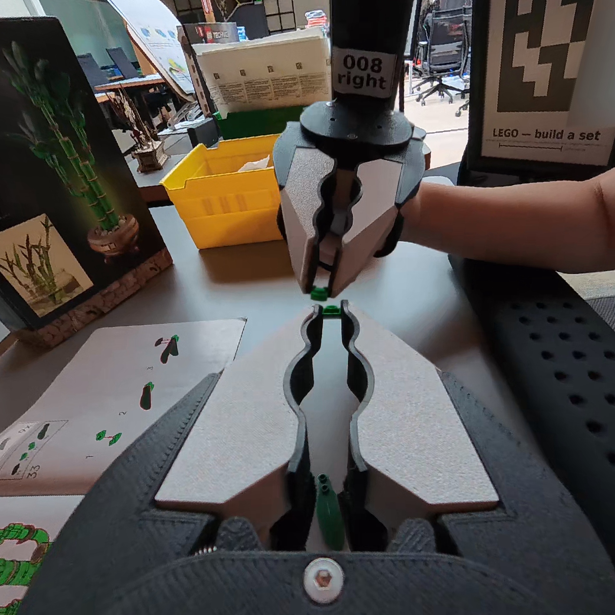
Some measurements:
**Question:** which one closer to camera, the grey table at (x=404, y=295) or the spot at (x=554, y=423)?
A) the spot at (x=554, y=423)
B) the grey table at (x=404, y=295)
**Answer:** A

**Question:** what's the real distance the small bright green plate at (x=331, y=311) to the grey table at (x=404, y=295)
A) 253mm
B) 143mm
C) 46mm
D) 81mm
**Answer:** A

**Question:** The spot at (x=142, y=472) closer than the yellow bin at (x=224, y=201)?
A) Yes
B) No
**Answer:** A

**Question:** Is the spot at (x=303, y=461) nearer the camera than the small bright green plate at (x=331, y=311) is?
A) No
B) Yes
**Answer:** B

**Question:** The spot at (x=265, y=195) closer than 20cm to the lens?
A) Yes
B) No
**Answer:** B

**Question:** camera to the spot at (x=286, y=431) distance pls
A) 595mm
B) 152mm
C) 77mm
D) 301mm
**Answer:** C

